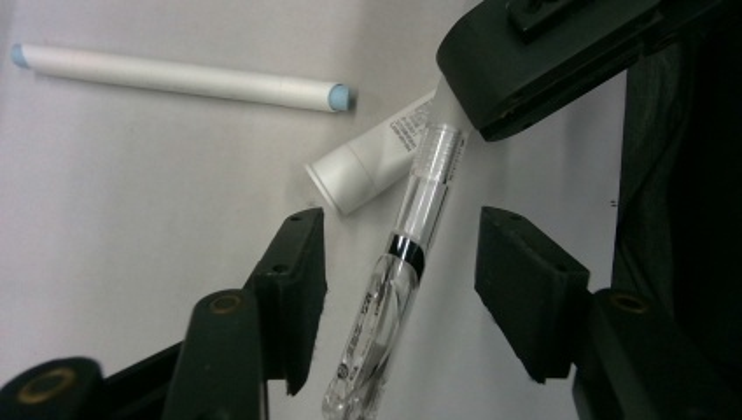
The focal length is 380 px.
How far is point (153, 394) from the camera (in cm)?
6.3
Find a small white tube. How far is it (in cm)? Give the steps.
Pixel: (377, 161)
Endpoints: (370, 129), (399, 179)
Apparent span = √((399 - 370)² + (179 - 129)²) = 58 px
True span ≈ 2.2 cm
Depth = focal length · true span / apparent span = 380 · 2.2 / 58 = 14.4 cm
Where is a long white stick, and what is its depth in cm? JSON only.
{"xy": [184, 79], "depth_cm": 16.2}
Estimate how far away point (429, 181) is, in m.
0.10
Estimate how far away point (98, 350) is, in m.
0.16
